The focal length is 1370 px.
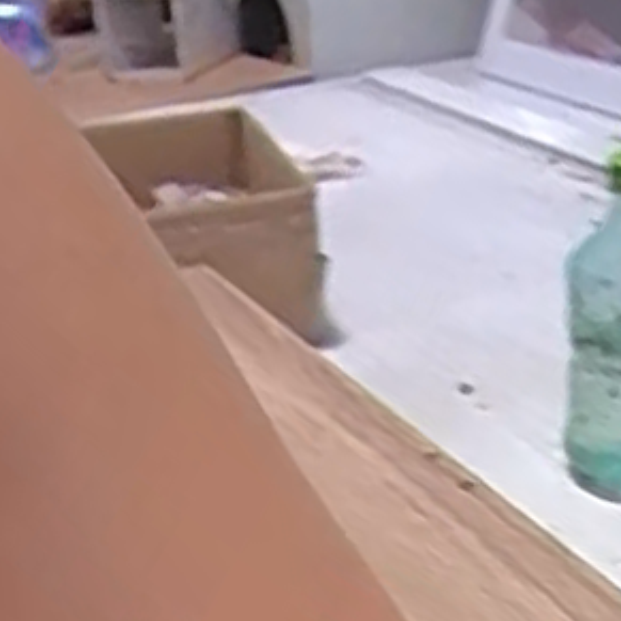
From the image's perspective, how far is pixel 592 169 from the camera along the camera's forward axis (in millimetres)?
1388

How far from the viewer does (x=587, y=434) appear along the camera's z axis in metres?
0.85

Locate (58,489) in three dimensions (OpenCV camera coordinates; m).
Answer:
(-0.028, 0.020, 0.155)

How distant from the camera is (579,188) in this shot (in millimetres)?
1387

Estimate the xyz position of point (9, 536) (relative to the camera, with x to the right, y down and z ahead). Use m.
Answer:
(-0.033, 0.025, 0.152)

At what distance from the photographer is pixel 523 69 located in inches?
73.07

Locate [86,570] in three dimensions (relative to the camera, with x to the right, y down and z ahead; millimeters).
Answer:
(-25, 29, 152)

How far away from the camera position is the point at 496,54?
6.270 ft

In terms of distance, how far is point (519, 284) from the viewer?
1171 mm

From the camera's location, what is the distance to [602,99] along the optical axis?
5.501ft

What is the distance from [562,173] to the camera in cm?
142.9

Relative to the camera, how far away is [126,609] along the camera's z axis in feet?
0.50
